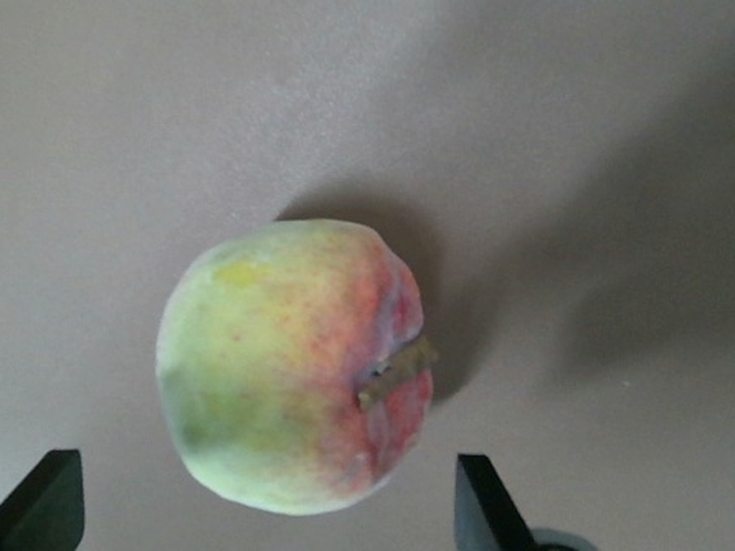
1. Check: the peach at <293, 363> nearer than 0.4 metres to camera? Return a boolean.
true
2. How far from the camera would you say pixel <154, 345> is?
approximately 0.236 metres
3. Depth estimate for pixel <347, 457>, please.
approximately 0.154 metres
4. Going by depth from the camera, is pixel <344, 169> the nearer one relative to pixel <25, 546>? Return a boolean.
false
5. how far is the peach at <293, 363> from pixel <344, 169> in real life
approximately 0.074 metres
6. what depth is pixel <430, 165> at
approximately 0.191 metres
